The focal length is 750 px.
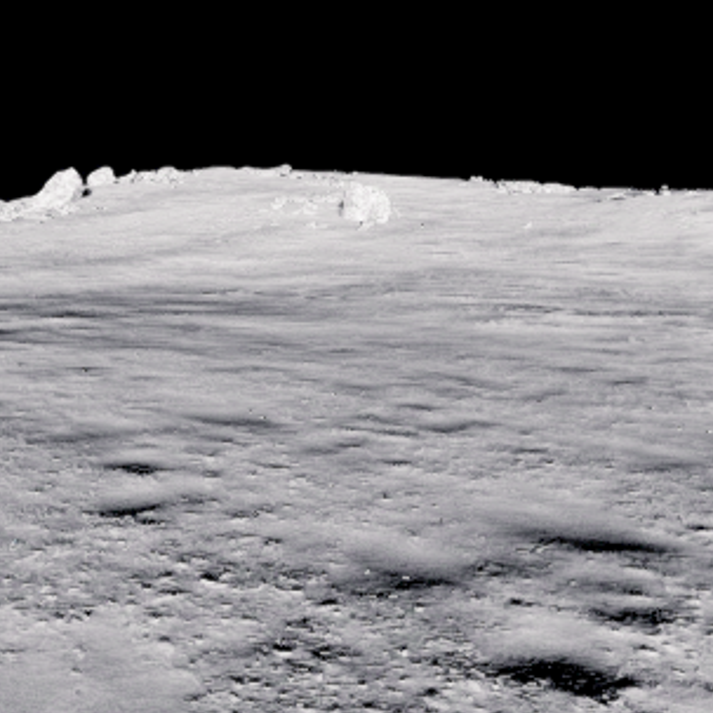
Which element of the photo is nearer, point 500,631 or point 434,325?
point 500,631

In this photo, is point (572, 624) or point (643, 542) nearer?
point (572, 624)

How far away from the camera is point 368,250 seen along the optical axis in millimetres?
35396

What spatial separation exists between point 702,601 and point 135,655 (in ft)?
11.2

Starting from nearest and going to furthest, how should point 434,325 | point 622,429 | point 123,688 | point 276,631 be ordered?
1. point 123,688
2. point 276,631
3. point 622,429
4. point 434,325

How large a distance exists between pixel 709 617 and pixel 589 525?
1393 millimetres

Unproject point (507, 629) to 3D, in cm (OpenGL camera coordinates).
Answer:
(79, -146, -469)

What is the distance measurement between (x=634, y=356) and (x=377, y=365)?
493 centimetres

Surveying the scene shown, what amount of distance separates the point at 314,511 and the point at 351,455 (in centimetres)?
161

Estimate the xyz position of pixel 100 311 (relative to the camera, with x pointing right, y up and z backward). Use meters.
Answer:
(-6.69, 1.15, -18.93)

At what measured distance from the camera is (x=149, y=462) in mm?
7172

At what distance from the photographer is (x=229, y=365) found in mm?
12126

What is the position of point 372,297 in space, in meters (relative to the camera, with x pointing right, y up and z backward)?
(0.39, 1.84, -22.73)

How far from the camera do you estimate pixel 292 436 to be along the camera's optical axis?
27.4 feet

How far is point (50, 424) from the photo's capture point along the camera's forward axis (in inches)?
324

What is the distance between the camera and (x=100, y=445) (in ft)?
24.8

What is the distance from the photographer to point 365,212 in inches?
1698

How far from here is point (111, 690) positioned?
3765 millimetres

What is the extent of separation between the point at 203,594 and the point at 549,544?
2570mm

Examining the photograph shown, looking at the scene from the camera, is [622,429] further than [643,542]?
Yes

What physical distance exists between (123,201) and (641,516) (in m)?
49.6

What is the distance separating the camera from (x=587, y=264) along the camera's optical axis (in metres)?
31.1

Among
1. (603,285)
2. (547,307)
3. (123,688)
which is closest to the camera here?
(123,688)
